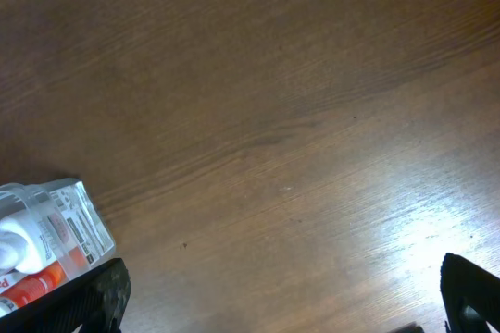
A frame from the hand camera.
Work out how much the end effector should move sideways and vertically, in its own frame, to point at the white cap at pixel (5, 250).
You'd move 0.245 meters to the left and 0.112 meters down.
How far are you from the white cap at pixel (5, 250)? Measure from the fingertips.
Estimated at 0.304 meters.
